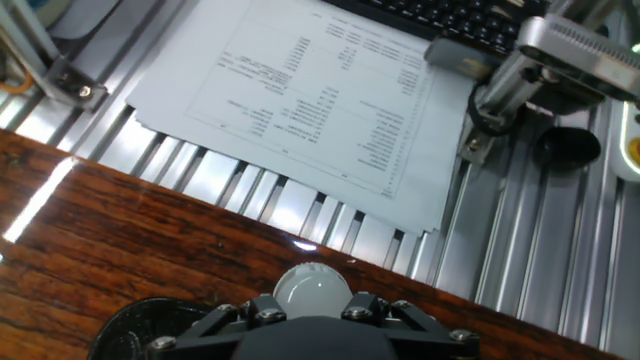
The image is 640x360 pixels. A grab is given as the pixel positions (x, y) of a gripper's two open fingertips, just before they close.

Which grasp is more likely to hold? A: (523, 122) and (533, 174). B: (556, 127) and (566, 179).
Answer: B

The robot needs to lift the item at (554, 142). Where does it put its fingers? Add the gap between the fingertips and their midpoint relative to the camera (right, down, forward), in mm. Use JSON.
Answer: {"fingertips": [[559, 119], [575, 188]], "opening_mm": 78, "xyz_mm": [252, -24, 469]}

